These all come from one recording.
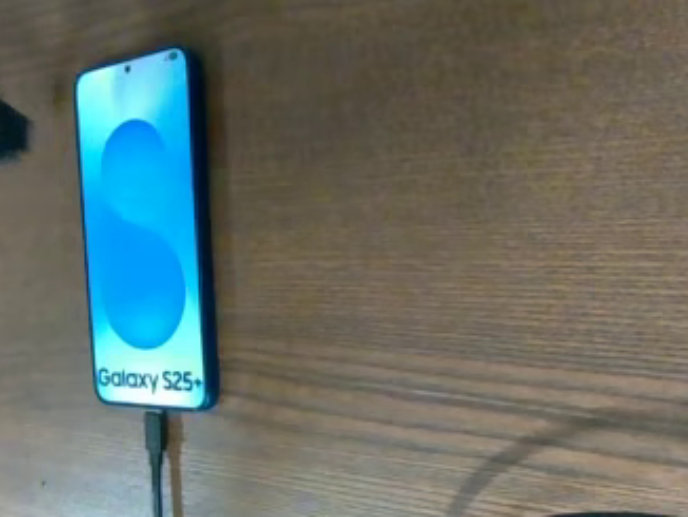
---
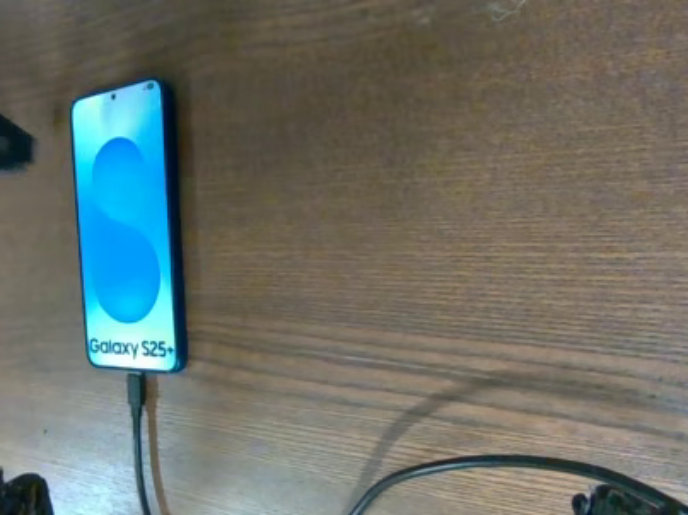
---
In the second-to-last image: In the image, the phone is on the left.
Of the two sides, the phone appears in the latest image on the left.
